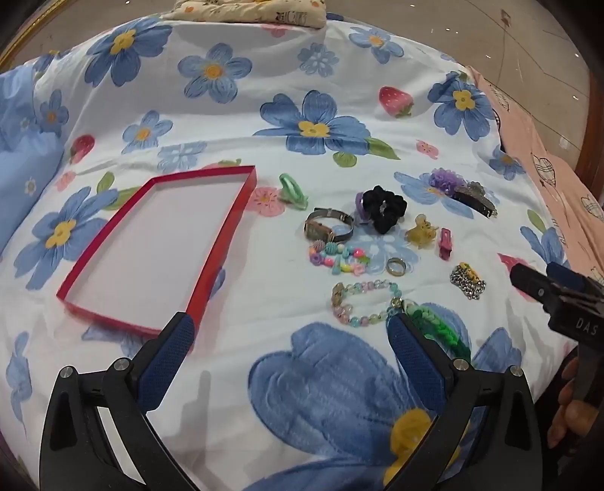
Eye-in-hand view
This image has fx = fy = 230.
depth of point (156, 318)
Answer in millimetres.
197 millimetres

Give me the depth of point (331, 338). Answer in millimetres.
161 millimetres

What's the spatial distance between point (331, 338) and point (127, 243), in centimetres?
30.7 centimetres

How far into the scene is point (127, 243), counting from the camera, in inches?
11.1 inches

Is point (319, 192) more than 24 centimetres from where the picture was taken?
Yes

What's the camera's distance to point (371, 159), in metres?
0.446 metres

